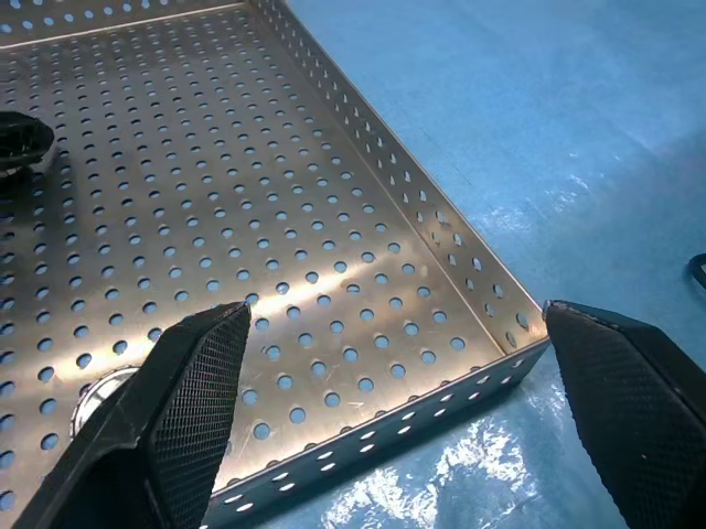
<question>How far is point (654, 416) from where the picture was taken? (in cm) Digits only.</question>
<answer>6.6</answer>
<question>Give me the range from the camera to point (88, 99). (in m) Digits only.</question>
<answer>0.305</answer>
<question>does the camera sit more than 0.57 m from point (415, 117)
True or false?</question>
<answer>False.</answer>
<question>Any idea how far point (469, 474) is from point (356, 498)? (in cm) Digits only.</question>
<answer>4.4</answer>
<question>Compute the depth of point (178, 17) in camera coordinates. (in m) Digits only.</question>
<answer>0.374</answer>
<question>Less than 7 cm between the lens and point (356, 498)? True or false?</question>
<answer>False.</answer>
